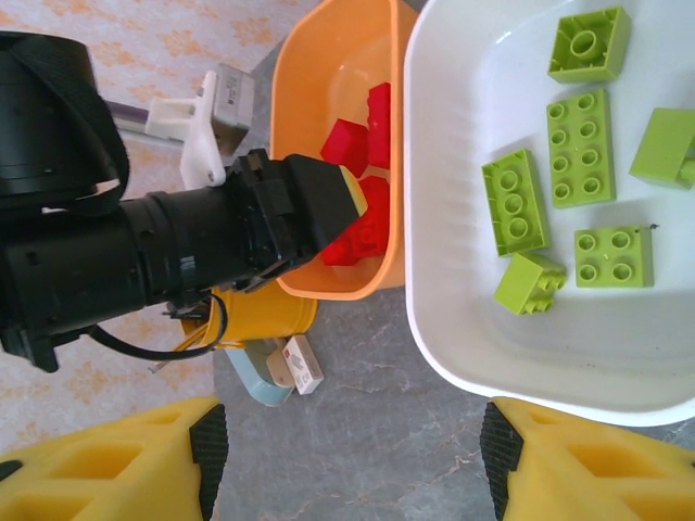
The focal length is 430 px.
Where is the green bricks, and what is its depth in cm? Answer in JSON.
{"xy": [581, 147], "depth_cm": 24.0}
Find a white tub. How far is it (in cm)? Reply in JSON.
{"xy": [456, 326], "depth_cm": 27.2}
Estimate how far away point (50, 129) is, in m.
0.165
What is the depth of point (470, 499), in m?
0.301
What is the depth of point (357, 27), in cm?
36.6
